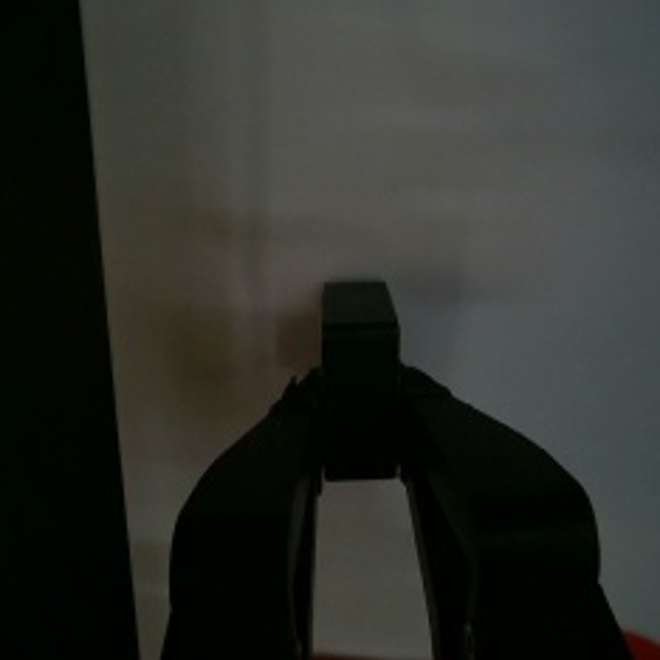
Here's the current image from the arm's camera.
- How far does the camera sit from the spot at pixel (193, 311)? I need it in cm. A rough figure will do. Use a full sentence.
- The camera is separated from the spot at pixel (193, 311) by 17 centimetres.
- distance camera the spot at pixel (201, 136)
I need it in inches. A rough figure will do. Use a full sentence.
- In this image, the depth of the spot at pixel (201, 136) is roughly 6 inches.
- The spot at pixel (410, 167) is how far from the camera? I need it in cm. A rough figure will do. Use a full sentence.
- From where the picture was taken, the spot at pixel (410, 167) is about 15 centimetres away.
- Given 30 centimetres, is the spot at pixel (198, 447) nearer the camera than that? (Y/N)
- Y.
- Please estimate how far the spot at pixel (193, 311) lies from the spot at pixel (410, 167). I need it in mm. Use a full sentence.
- The distance of the spot at pixel (193, 311) from the spot at pixel (410, 167) is about 88 millimetres.
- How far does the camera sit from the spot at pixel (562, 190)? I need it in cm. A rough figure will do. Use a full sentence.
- Measured from the camera, the spot at pixel (562, 190) is 15 centimetres away.
